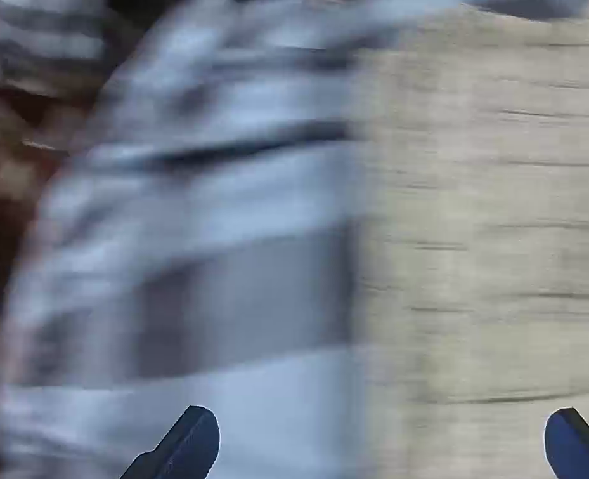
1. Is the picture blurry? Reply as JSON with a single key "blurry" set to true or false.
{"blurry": true}
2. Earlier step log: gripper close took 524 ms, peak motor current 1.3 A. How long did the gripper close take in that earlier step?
The gripper close took 524 ms.
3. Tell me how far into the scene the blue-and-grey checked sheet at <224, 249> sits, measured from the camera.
Approximately 287 mm
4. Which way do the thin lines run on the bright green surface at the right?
That surface is beige, not bright green, and its lines run roughly side to side across the image.
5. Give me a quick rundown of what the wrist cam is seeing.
A rumpled light blue and grey checked cloth fills the left side, next to a beige surface with thin dark lines running across it on the right. Two dark gripper tips poke in at the bottom, and the top left corner is dark brown. The frame is blurry, so fine detail is lost.
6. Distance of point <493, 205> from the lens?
Approximately 209 mm
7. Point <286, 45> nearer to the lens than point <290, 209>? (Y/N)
N
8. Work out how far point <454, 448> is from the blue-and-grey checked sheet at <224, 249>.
Approximately 204 mm
